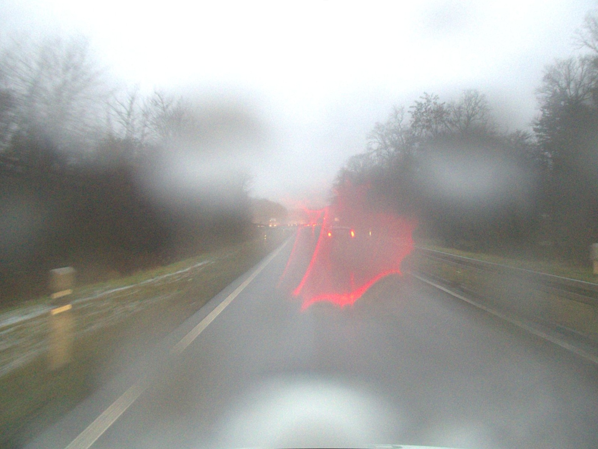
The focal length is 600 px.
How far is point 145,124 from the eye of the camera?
101 feet

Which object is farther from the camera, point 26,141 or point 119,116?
point 119,116

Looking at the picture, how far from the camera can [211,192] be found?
166ft

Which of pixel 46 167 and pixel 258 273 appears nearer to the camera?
pixel 258 273

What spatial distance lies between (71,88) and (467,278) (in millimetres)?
14728

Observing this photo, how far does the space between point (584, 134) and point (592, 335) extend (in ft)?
85.8

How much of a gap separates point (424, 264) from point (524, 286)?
9.08 meters

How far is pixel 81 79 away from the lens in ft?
70.5

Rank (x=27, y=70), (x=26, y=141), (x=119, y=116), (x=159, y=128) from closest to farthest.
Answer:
(x=26, y=141) → (x=27, y=70) → (x=119, y=116) → (x=159, y=128)

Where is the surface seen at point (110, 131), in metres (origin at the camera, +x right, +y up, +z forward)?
(-9.21, 4.34, 29.90)

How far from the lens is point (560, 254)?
8.56 m

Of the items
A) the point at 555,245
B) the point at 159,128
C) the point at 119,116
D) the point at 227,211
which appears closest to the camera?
the point at 555,245

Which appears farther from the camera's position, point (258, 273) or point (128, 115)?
point (128, 115)

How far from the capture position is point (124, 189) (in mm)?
25814

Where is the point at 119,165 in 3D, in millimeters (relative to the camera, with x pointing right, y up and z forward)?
(-7625, 2378, 25941)

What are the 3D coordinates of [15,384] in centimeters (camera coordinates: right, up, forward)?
(-271, -146, 591)

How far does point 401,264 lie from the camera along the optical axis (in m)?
24.0

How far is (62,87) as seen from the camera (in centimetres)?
2136

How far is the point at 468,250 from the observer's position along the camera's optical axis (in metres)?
25.5

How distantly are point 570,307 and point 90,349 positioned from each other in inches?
306

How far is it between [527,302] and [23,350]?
340 inches

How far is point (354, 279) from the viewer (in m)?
29.1

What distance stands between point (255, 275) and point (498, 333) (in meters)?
10.6
